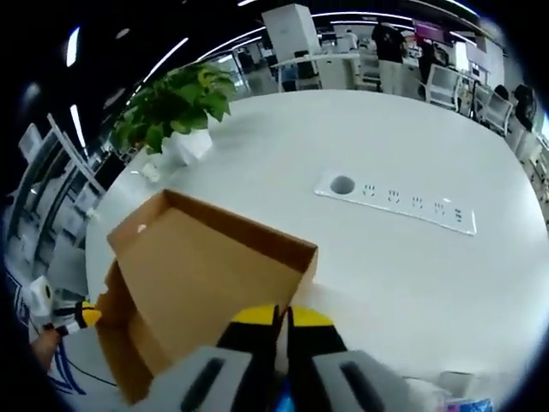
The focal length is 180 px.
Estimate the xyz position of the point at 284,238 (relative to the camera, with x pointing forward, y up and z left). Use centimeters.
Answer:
(16.1, -1.6, -0.2)

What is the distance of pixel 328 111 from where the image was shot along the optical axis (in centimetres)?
47.1

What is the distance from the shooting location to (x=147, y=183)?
0.56 meters

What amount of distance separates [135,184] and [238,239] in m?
0.77

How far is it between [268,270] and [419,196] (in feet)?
0.85

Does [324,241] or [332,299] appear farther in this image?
[324,241]

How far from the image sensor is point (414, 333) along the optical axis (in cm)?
13.5

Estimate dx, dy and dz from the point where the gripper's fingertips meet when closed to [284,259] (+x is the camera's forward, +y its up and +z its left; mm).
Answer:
(50, 17, 9)

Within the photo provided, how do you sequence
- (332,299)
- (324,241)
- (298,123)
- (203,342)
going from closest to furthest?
1. (203,342)
2. (332,299)
3. (324,241)
4. (298,123)

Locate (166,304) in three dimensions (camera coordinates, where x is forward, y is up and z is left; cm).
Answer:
(15.4, -9.2, 12.7)

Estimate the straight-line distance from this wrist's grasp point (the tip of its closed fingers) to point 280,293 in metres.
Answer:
0.04

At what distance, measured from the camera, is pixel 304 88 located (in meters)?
3.12

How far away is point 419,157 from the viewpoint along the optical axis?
0.28 m

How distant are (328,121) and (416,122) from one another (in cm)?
26.6

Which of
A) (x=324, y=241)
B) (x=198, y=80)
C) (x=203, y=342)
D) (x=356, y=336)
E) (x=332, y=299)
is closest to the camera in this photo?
(x=203, y=342)

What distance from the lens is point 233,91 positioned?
0.40 meters

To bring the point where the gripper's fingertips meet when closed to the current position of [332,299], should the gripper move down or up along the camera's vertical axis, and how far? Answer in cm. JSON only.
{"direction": "down", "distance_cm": 3.6}

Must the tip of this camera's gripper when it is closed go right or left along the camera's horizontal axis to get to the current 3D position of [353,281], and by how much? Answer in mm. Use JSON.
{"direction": "right", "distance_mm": 74}

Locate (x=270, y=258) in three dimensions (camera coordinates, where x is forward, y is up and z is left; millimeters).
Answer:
(187, -40, 12)

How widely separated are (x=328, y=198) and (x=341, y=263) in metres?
0.11

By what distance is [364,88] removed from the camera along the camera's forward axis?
6.693ft

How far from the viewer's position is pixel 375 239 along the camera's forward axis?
0.22m

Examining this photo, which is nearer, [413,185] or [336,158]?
[413,185]

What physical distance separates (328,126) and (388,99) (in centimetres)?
34.4

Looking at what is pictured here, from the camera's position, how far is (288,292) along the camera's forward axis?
15.7 centimetres

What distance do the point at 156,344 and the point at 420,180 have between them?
0.44 m
